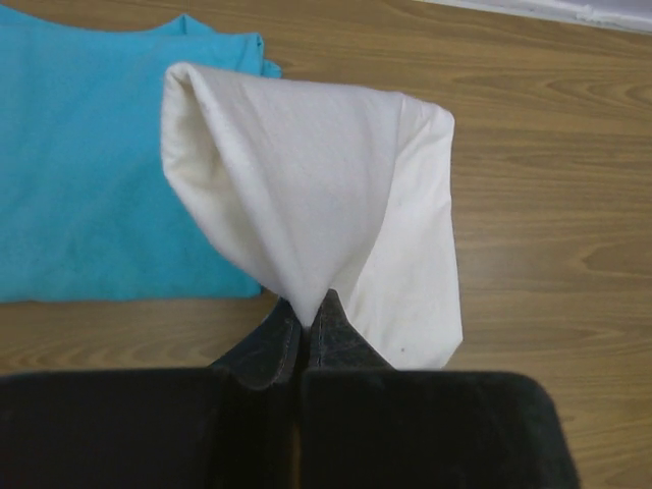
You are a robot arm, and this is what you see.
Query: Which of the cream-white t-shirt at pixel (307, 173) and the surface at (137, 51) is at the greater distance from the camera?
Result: surface at (137, 51)
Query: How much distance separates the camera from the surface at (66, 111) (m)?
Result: 0.290
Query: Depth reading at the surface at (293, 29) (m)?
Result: 0.338
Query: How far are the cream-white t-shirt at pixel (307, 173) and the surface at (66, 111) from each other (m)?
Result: 0.255
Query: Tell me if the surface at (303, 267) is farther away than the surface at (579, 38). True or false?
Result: False
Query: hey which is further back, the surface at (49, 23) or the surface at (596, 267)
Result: surface at (596, 267)
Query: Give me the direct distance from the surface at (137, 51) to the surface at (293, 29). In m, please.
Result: 0.128
